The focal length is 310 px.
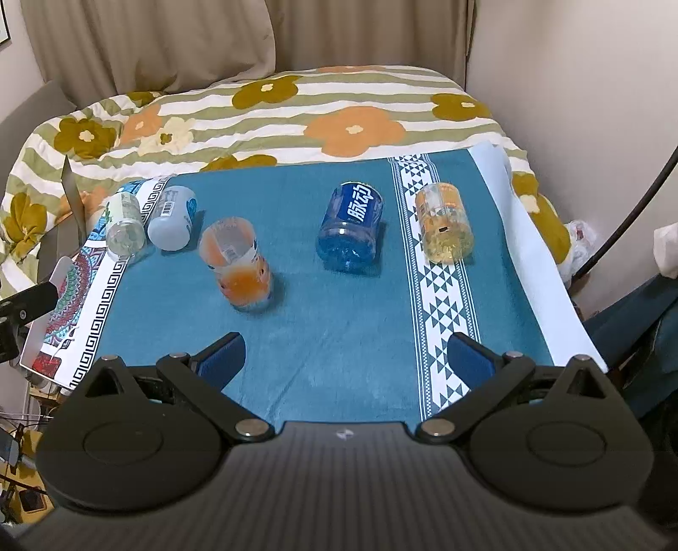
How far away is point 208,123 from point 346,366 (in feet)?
3.437

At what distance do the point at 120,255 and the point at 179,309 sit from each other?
151 mm

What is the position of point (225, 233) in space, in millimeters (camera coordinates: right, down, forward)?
(-115, -26, 293)

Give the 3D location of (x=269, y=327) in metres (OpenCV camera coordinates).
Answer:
(-0.079, 0.072, 0.327)

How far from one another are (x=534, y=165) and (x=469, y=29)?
28.92 inches

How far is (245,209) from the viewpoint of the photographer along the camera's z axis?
0.439 meters

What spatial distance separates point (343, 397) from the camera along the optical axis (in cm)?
27.8

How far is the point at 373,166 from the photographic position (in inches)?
19.05

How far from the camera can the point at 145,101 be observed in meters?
1.241

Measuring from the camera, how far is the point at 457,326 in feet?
1.033

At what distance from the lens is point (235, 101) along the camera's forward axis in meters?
1.052

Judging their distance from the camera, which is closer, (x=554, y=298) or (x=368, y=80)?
(x=554, y=298)

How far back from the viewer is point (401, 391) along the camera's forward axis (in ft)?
0.914

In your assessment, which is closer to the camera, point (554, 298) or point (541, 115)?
point (554, 298)

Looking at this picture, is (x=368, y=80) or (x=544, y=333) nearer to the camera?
(x=544, y=333)

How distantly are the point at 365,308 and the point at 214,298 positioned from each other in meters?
0.179

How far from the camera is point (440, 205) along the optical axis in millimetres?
343

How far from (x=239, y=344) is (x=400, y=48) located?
158.9 centimetres

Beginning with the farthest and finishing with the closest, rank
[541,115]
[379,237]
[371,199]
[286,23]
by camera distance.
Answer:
[286,23], [541,115], [379,237], [371,199]

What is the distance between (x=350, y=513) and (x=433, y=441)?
0.024 meters

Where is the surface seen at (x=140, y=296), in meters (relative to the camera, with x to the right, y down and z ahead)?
(-0.271, 0.048, 0.357)

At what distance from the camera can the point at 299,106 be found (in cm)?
98.4

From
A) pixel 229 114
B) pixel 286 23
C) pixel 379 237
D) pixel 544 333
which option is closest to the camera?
pixel 544 333
